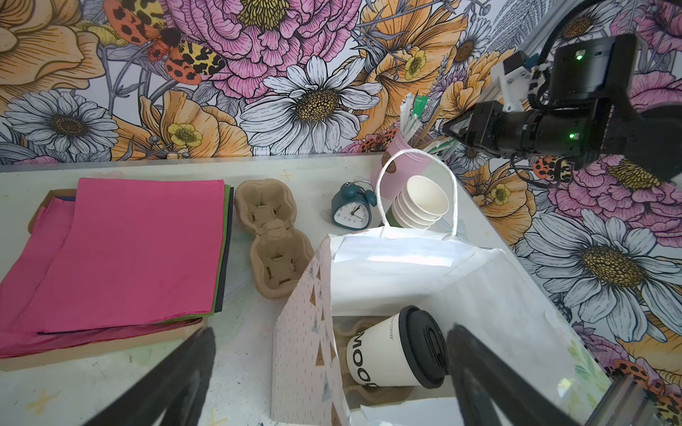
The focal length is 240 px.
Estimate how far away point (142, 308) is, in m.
0.303
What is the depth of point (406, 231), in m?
0.230
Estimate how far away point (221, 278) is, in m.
0.338
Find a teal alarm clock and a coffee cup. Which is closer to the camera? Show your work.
Teal alarm clock: at (351, 201), depth ≈ 48.9 cm
Coffee cup: at (396, 354), depth ≈ 28.8 cm
Depths: 28.8 < 48.9
Closer: coffee cup
